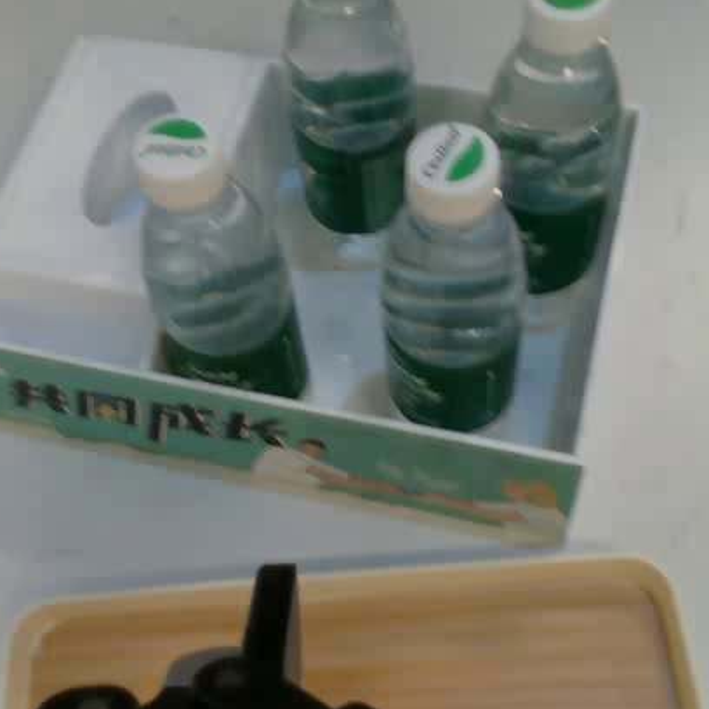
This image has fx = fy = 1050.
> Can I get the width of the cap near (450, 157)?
about 0.031 m
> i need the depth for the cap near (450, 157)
about 0.358 m
